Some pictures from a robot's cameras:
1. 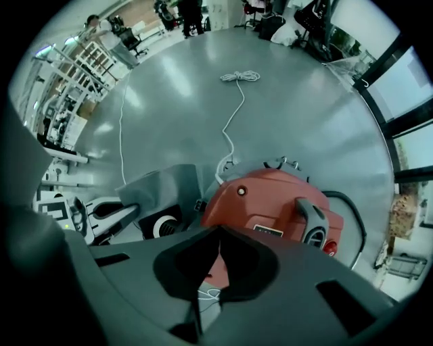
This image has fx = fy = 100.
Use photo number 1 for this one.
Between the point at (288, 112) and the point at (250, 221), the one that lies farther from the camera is the point at (288, 112).
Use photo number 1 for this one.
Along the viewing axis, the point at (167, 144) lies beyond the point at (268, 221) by 51.4 cm.
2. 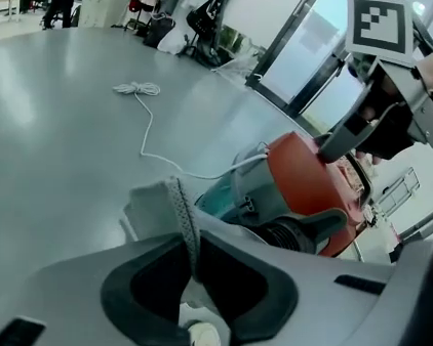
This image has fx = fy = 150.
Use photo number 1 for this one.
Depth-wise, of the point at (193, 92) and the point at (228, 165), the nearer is the point at (228, 165).
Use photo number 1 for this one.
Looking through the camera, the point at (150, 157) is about 63.4 cm away.
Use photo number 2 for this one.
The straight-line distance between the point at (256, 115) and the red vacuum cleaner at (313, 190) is 161.1 cm.
